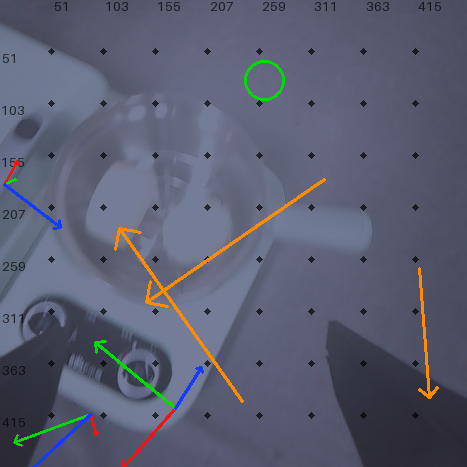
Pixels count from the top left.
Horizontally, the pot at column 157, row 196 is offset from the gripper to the left.
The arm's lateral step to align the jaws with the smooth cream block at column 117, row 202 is 0.057 metres to the left.
